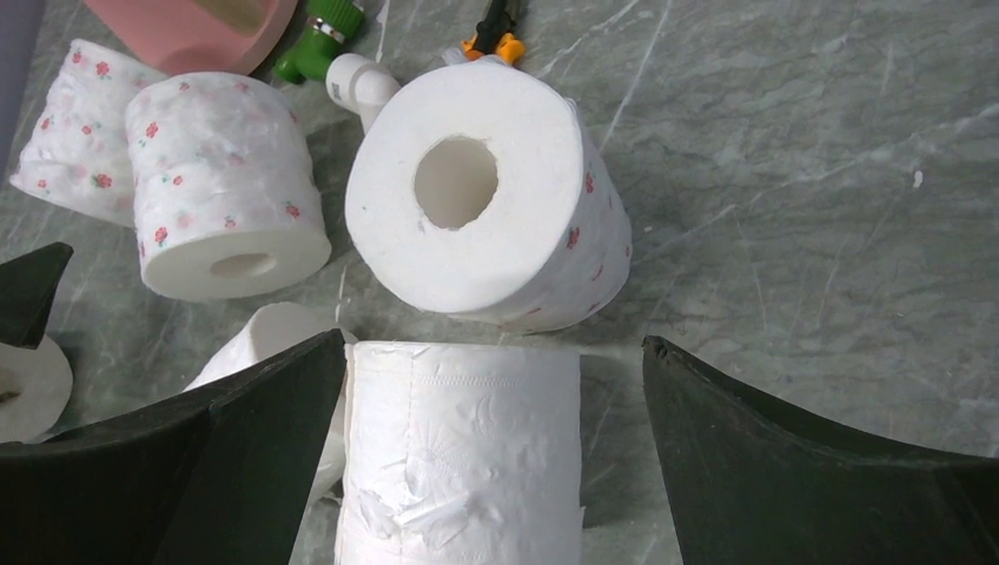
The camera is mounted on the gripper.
Query: Laying a cloth over one half of the frame, right or left, which half leaves the rose-dotted paper towel roll at pixel [74, 167] uncovered?
(A) right
(B) left
Result: (A)
Query: Seen from the wrist camera, if the arm fetches the rose-dotted paper towel roll at pixel [74, 167] and brings it back to the gripper's starting point, is the trip back a move to the left?
(A) no
(B) yes
Result: (A)
Query: If a lamp at the camera lit two equally pale objects, which would get more light, the rose-dotted paper towel roll at pixel [74, 167] or the plain roll at pixel [463, 432]?
(A) the plain roll
(B) the rose-dotted paper towel roll
Result: (A)
